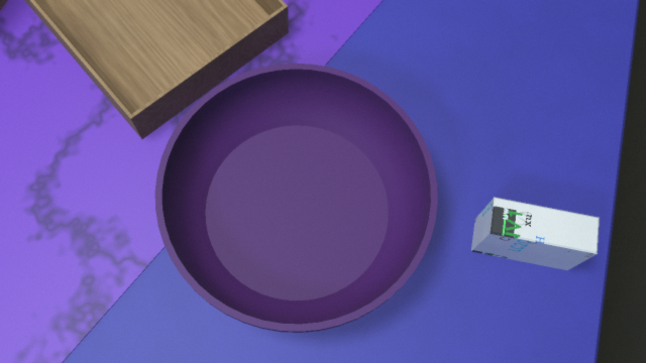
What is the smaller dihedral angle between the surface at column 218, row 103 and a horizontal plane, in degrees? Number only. 83
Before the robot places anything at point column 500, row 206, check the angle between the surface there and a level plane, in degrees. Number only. 2
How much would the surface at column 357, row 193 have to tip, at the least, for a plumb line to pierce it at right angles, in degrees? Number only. 0
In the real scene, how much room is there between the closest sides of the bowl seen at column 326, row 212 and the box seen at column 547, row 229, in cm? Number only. 2.9
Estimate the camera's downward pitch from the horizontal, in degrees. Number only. 71
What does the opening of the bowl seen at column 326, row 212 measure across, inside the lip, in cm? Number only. 13.7
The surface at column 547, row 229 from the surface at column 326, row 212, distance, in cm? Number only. 11.8
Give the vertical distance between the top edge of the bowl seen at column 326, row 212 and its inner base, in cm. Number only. 3.7
